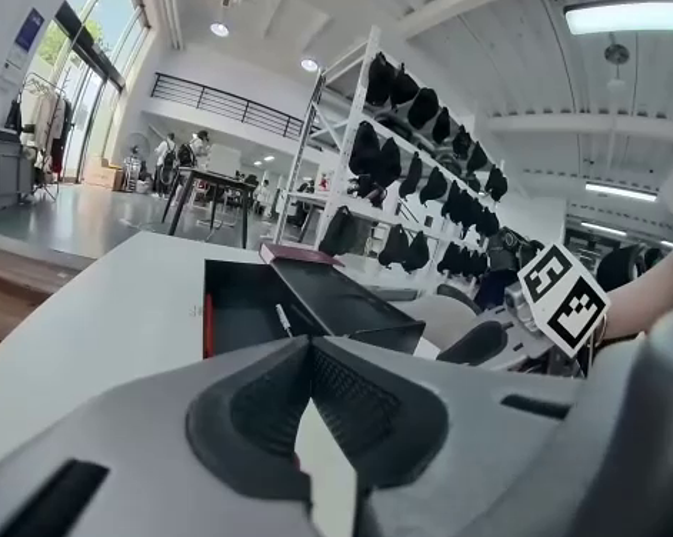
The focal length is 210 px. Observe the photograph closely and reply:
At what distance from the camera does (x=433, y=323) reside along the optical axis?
68.9 cm

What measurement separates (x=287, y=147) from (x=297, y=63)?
8.717ft

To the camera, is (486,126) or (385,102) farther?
(486,126)

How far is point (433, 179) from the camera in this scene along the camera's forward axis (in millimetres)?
1208

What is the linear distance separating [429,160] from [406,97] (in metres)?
0.41

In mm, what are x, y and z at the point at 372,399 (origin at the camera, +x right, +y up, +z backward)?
(13, -45, -72)

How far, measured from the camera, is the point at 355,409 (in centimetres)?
7.9

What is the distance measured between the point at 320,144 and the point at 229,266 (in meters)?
1.39

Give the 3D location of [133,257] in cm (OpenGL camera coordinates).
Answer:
(-40.3, 0.6, -32.3)

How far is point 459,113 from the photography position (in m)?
2.09

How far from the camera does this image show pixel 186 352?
0.20 metres

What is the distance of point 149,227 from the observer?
1.78 meters

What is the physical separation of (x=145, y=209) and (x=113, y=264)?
337.9cm

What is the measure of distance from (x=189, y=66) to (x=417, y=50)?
19.747 ft

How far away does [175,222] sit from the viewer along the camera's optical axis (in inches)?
52.81

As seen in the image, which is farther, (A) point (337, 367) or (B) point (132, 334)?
(B) point (132, 334)

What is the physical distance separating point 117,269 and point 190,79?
683.0cm

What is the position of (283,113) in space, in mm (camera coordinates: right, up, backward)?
(-1434, 4462, -5098)

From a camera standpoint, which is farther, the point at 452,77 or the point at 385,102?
the point at 452,77

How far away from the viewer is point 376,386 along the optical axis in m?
0.07

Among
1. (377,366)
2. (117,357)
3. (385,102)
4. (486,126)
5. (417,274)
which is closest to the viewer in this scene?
(377,366)

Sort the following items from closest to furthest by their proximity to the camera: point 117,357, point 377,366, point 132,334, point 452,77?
point 377,366, point 117,357, point 132,334, point 452,77

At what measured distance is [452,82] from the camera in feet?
5.86
